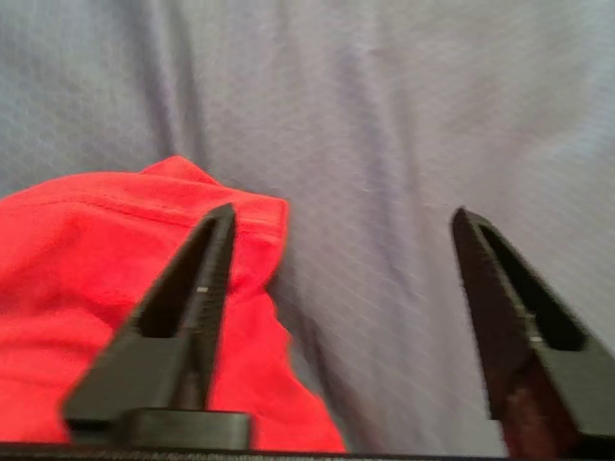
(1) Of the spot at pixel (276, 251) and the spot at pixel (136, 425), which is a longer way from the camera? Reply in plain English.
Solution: The more distant is the spot at pixel (276, 251).
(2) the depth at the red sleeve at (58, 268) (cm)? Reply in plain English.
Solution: Maybe 14.9 cm.
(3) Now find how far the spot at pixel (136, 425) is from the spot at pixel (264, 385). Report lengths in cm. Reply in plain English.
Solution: About 11.9 cm.
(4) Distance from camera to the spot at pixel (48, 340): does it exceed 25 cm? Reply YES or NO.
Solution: NO
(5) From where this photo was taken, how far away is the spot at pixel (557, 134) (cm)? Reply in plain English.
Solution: The depth is 25.0 cm.
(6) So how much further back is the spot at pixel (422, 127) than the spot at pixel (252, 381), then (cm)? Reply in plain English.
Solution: About 6.6 cm.
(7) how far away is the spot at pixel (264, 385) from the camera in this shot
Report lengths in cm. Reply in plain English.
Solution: Close to 17.1 cm.
